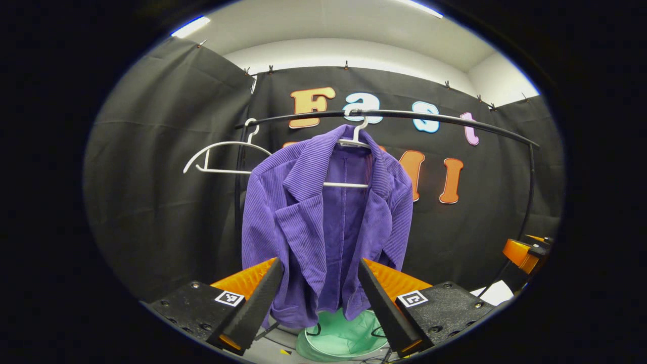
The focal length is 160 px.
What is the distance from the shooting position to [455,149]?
0.75 m

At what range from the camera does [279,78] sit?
0.89m

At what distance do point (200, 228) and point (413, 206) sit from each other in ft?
3.93

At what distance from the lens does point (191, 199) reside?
618mm

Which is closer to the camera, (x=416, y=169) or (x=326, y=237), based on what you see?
(x=326, y=237)

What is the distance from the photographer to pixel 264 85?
908 mm

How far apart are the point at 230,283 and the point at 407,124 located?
1.04m

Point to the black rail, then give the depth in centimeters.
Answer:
(429, 117), 25.4 centimeters

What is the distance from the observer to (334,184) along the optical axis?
328 mm

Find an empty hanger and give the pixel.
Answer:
[222, 157]

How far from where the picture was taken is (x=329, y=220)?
36.9 cm

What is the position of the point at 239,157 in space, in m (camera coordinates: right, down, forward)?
(-0.267, -0.097, 0.464)

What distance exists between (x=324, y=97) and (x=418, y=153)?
0.68 m

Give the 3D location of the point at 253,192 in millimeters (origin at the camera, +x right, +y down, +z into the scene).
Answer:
(-109, 15, 238)

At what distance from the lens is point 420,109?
0.78 meters

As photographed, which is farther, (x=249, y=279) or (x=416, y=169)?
(x=416, y=169)

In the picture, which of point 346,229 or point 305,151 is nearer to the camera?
point 305,151

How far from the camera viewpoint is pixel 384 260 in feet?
1.32

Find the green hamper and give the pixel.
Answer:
(343,337)

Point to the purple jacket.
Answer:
(323, 223)

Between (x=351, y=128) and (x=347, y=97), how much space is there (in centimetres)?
68.6

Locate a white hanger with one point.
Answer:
(354, 141)
